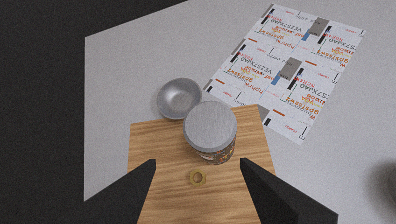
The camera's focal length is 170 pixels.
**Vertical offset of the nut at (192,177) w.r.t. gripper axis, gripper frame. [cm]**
down 8.9cm

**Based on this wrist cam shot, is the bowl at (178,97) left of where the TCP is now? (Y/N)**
Y

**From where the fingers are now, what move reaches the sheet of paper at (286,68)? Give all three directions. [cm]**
right 18.4cm, then up 9.7cm, then forward 23.1cm

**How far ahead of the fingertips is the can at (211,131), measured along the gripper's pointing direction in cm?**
6.2cm

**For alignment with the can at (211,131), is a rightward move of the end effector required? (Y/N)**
Y

